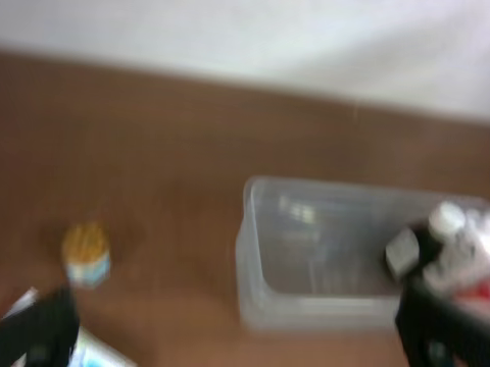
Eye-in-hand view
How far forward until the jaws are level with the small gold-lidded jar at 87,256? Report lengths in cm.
around 17.1 centimetres
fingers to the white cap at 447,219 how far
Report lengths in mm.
around 334 millimetres
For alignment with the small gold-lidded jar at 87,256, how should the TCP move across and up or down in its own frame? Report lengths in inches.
left 5.5 inches and down 4.8 inches
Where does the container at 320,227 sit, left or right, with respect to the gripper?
right
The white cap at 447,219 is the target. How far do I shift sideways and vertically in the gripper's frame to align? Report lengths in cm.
right 21.8 centimetres and down 11.5 centimetres
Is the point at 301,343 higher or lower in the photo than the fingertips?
lower
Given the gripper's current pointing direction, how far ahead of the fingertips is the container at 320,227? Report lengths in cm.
around 27.7 centimetres
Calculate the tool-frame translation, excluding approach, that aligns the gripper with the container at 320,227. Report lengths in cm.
right 9.8 centimetres and down 15.9 centimetres
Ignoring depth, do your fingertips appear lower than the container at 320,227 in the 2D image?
yes
